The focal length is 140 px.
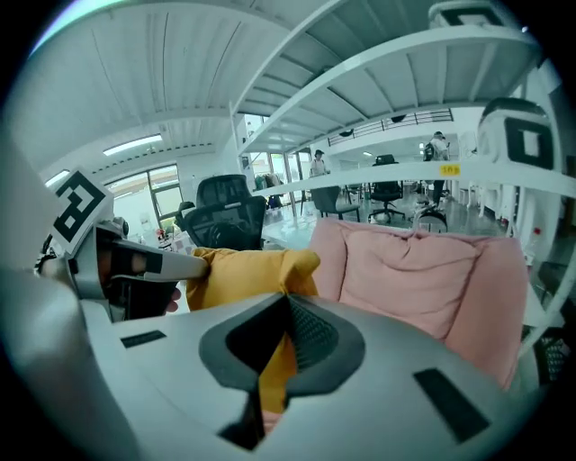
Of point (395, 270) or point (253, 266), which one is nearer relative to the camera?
point (253, 266)

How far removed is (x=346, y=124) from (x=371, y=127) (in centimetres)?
462.8

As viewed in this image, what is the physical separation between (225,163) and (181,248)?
3545 millimetres

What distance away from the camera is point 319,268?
0.426m

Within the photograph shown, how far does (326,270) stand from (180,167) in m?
4.516

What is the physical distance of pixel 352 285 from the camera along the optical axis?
392 mm

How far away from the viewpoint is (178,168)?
3.014 metres

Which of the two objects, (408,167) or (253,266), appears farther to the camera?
(408,167)

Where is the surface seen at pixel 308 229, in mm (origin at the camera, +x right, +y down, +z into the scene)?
(161, 16, 1138)

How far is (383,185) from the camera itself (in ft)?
6.503

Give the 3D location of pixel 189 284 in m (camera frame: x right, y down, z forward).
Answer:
(-0.125, 0.072, 0.140)

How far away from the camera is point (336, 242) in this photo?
447 mm

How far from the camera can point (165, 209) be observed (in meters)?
3.105

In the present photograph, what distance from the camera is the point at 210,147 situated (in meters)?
3.381

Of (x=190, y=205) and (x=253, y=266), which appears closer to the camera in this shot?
(x=253, y=266)

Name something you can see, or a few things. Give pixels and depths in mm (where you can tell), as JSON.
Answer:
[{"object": "pink seat", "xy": [424, 271]}, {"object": "pillow", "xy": [247, 275], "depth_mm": 124}]

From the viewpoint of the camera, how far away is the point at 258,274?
0.121 m

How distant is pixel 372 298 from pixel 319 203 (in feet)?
4.048
